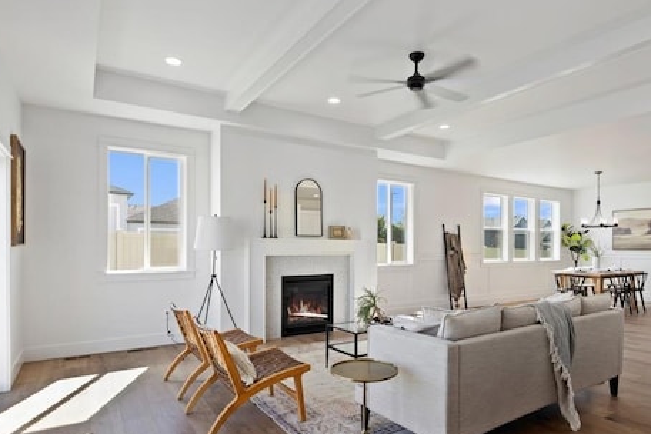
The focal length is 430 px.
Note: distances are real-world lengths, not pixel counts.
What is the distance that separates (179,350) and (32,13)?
3.52 m

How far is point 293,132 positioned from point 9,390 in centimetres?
401

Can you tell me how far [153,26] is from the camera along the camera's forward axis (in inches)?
143

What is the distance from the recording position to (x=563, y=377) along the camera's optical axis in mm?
2733

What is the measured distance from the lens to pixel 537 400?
2.66m

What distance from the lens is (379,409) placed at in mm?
2662

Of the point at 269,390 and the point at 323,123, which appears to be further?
the point at 323,123

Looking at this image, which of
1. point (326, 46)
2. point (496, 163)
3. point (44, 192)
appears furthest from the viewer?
point (496, 163)

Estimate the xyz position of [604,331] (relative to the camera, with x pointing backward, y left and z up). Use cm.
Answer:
(-316, -218, -90)

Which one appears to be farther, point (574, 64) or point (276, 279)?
point (276, 279)

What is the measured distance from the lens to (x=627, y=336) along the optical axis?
216 inches

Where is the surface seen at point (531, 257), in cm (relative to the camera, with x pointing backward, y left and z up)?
(-955, -477, -95)

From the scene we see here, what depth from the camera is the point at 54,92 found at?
434cm

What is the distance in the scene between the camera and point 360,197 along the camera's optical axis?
6.42 m

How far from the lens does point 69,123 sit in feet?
16.0

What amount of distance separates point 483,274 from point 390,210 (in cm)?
271

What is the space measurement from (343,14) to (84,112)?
3333 mm

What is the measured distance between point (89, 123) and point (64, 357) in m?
2.58

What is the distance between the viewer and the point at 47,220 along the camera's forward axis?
468 cm

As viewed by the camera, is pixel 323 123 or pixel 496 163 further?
pixel 496 163

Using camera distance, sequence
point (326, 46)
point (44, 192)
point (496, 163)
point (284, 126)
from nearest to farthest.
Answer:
point (326, 46) < point (44, 192) < point (284, 126) < point (496, 163)

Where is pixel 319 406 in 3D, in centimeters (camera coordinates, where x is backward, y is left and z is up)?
(-320, 5, -147)

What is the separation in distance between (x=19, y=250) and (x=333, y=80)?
11.7 feet
